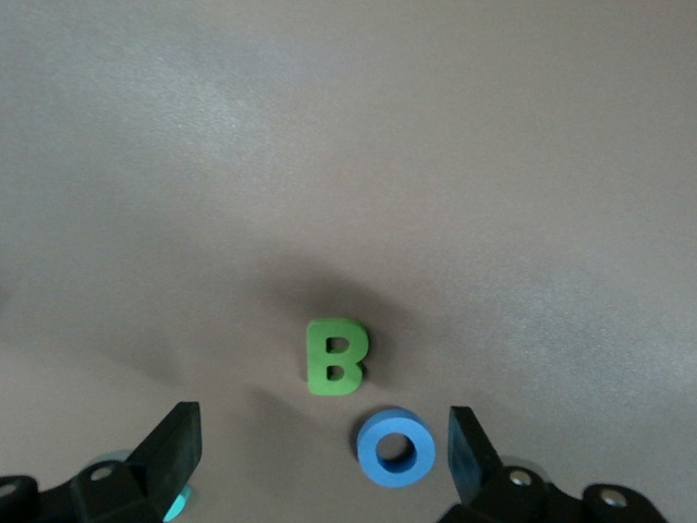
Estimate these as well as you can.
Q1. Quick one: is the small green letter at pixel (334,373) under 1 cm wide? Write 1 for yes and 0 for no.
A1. 0

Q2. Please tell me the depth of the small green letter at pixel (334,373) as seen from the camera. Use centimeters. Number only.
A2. 17.9

